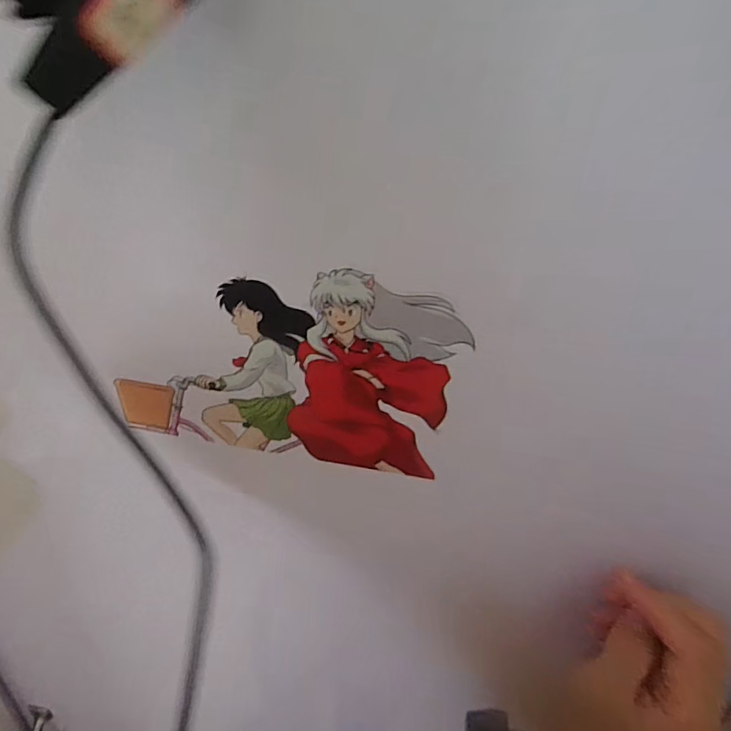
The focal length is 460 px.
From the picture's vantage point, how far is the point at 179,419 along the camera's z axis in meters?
0.266

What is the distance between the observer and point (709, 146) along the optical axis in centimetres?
36.9

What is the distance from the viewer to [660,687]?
0.259 m

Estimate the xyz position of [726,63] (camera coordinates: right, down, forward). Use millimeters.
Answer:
(237, -203, 344)

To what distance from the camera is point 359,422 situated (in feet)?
0.838

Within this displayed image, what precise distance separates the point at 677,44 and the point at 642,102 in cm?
3.9

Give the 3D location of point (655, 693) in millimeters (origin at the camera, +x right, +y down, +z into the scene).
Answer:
(150, 175, 260)

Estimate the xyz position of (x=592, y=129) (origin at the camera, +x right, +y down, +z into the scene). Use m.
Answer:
(0.182, -0.195, 0.409)

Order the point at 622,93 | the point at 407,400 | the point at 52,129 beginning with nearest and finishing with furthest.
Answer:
the point at 52,129
the point at 407,400
the point at 622,93

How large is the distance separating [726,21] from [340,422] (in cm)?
36.5

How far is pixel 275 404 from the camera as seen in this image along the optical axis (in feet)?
0.833

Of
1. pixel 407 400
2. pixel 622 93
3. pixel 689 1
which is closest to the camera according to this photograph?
pixel 407 400

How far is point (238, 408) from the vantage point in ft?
0.845

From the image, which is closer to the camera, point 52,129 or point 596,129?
point 52,129

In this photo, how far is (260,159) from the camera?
0.239 meters

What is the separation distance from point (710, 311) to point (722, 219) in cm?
6.6

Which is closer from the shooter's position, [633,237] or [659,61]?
[659,61]

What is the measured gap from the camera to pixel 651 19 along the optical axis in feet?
1.172

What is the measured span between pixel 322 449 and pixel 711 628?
0.752 ft

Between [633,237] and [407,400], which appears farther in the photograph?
[633,237]

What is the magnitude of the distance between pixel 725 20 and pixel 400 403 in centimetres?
33.8

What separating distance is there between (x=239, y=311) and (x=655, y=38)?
0.366 meters

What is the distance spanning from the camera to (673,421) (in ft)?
1.282
